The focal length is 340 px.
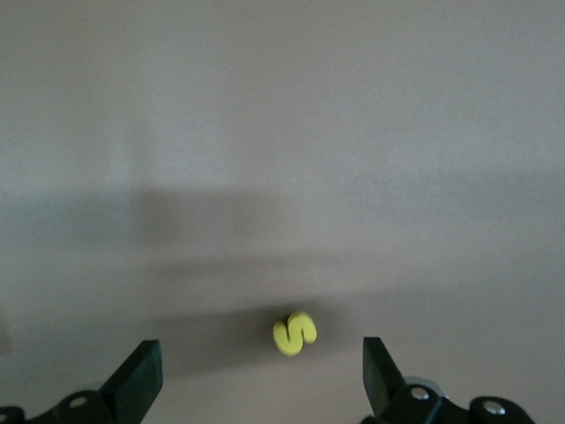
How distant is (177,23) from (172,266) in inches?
5.55

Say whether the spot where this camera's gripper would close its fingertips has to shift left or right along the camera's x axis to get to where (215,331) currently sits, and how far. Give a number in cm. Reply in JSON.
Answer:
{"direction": "left", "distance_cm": 3.2}

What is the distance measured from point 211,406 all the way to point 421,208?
18.1 cm

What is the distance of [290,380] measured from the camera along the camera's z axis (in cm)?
21.5

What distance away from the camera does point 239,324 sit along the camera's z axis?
210 mm

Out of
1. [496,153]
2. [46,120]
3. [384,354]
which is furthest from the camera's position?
[496,153]

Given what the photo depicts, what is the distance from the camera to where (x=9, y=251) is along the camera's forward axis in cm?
19.4

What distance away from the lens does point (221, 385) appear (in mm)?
211

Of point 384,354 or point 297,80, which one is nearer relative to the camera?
point 384,354

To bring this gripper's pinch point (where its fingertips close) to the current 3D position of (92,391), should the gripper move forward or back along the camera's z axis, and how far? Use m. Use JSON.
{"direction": "back", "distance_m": 0.055}

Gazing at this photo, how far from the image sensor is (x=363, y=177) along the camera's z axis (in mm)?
211

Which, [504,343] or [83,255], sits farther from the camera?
[504,343]

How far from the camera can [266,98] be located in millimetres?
202

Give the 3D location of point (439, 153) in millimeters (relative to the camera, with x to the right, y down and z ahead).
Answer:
(97, -39, 215)

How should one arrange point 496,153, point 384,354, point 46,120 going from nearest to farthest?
point 384,354, point 46,120, point 496,153

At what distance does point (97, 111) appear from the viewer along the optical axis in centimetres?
19.4

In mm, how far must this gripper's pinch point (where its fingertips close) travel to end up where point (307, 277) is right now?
59

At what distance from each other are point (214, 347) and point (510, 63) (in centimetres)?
25.8

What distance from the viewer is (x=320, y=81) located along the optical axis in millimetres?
205

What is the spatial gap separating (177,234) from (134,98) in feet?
0.27

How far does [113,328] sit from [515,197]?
0.870 ft

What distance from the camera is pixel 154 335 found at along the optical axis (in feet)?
0.67

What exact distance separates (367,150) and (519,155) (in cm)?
10.2

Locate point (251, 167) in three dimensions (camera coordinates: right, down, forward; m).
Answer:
(-0.020, -0.029, 0.204)

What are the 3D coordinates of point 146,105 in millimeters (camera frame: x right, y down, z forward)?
(-80, -64, 196)

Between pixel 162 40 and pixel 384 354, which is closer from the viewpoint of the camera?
pixel 384 354

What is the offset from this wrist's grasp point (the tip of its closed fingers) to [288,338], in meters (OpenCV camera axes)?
(0.012, 0.012, 0.043)
